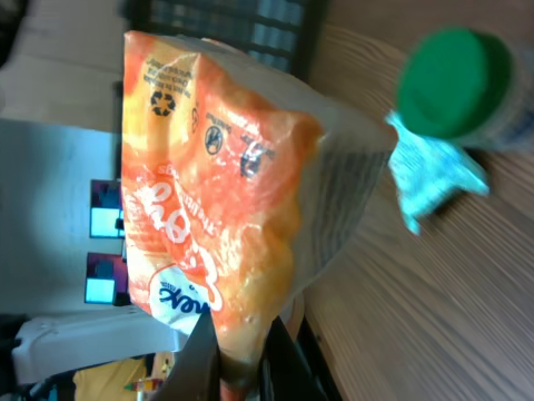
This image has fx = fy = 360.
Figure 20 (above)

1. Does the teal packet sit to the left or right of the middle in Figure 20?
right
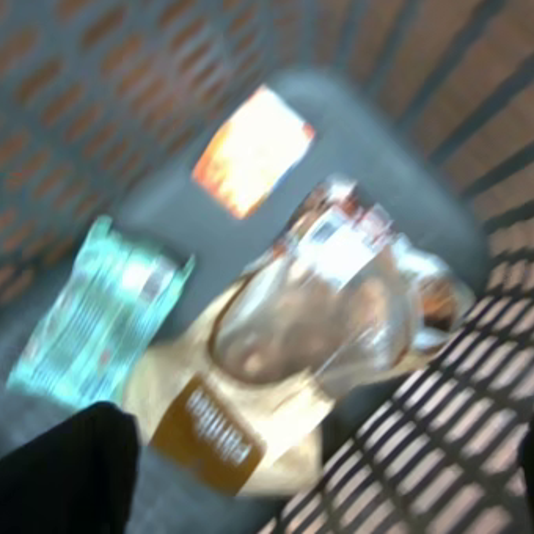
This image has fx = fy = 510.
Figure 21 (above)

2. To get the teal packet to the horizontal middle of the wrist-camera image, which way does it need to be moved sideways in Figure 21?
right
